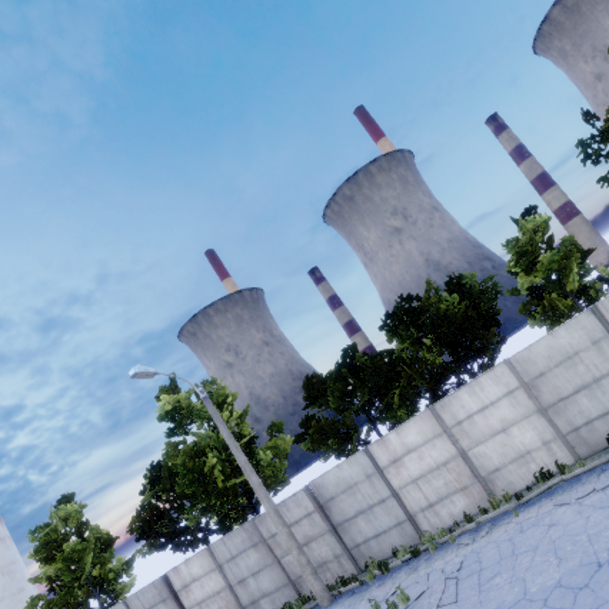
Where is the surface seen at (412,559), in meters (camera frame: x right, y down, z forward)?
(3.60, 8.41, 14.31)

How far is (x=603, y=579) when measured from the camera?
766cm

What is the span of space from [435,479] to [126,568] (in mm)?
20670

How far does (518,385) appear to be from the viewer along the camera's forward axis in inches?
533

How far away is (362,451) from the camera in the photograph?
16010 millimetres

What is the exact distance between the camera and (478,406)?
1412cm

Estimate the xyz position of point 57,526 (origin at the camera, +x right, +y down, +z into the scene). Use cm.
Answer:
(-1327, 1232, 2613)

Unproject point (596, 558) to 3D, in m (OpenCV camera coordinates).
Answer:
(5.87, 5.10, 8.33)

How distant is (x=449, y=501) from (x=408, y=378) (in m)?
5.44

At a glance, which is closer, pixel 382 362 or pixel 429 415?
pixel 429 415

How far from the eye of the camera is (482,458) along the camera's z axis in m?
14.1

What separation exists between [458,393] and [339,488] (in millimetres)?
5731

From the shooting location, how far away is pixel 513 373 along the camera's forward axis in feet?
44.5

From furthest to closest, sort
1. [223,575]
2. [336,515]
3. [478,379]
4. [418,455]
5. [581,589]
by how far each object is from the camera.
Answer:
[223,575] → [336,515] → [418,455] → [478,379] → [581,589]

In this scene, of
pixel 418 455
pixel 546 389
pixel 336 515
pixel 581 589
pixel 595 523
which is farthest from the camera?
pixel 336 515

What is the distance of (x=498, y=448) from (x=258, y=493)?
8.56m

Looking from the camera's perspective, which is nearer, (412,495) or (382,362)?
(412,495)

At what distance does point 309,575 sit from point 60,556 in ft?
57.5

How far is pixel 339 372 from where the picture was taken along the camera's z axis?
759 inches

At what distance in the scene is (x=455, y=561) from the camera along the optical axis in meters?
12.2

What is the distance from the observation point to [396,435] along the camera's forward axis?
1541 cm

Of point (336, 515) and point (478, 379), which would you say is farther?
point (336, 515)

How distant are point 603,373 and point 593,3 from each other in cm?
9176
